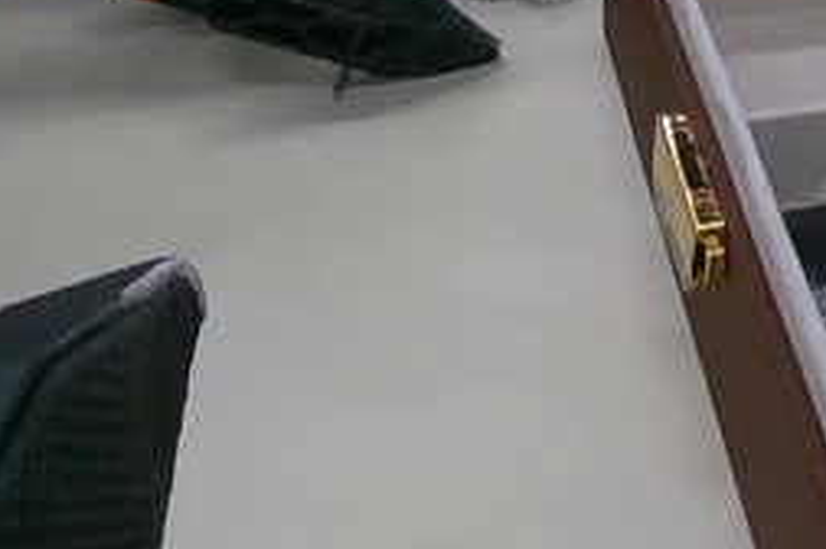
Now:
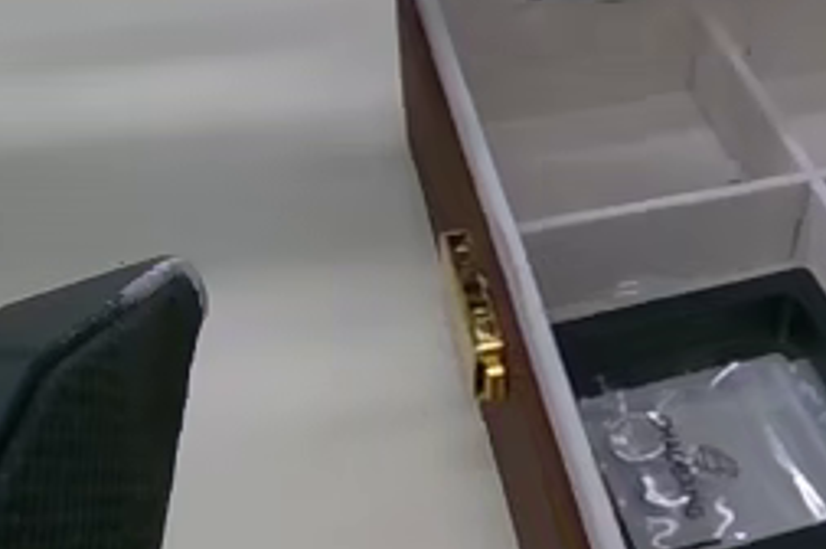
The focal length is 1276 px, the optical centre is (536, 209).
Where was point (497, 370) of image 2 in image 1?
[718, 253]
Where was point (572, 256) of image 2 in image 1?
[786, 152]
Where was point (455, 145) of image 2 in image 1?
[670, 31]
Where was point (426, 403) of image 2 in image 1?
[627, 294]
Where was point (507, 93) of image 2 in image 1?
out of view
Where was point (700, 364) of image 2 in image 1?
out of view
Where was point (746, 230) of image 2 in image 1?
out of view
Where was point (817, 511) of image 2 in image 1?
out of view
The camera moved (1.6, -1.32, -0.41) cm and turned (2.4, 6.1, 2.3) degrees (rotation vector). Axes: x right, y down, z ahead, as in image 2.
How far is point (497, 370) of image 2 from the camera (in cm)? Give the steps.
In image 1: (718, 253)
Lens distortion: small
With the camera's turn undone = (718, 253) rotated by (-2.4, -6.1, -2.3) degrees = (584, 301)
Shift in x = 584 - 497 = 87 px
Pixels from centre = 584 - 536 = 48 px
Depth = (focal length × move right - pixels from centre × move ahead) / shift = (1276 × 1.6 - 48 × (-0.41)) / 87 = (2041.6 - (-19.68)) / 87 = 2061.28 / 87 = 23.7 cm
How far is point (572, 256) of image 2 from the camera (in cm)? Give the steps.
In image 1: (786, 152)
Lens distortion: small
With the camera's turn undone = (786, 152) rotated by (-2.4, -6.1, -2.3) degrees = (646, 199)
Shift in x = 646 - 572 = 74 px
Pixels from centre = 646 - 536 = 110 px
Depth = (focal length × move right - pixels from centre × move ahead) / shift = (1276 × 1.6 - 110 × (-0.41)) / 74 = (2041.6 - (-45.1)) / 74 = 2086.7 / 74 = 28.2 cm
